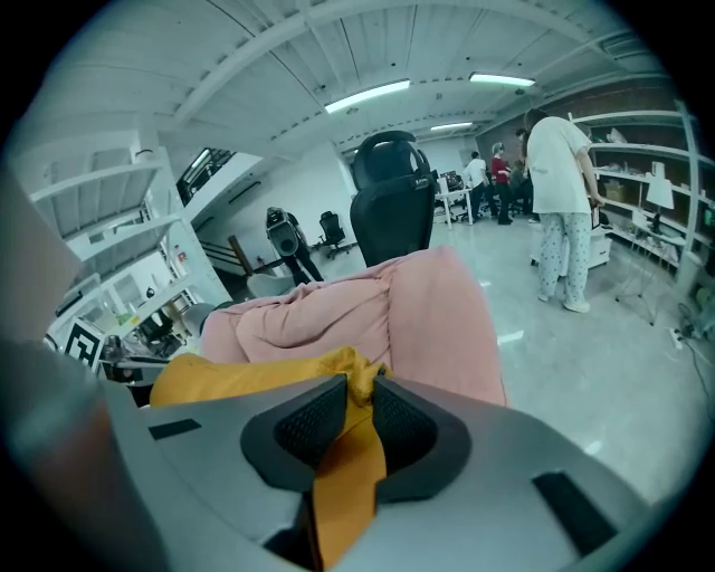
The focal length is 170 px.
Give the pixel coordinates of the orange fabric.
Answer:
(348, 468)

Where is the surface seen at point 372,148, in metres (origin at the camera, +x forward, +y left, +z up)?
(0.376, -0.041, 0.390)

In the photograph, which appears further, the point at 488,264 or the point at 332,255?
the point at 332,255

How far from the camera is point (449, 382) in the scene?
17.9 cm

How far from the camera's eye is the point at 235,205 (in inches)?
144.47

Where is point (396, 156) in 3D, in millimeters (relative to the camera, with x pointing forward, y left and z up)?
(410, -113, 394)

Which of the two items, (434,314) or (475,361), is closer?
(475,361)

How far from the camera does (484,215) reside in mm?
3466

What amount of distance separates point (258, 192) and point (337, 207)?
2.138 meters

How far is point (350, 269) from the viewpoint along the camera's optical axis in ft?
10.039

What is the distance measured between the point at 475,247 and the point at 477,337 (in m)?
2.638

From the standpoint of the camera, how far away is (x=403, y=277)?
0.856 ft

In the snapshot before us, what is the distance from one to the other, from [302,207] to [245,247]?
2.088 metres

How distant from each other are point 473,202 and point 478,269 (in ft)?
8.421

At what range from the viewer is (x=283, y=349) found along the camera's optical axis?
31.2 centimetres

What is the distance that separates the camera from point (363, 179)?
0.410 m

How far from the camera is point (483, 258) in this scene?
1.832m

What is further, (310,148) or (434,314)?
(310,148)
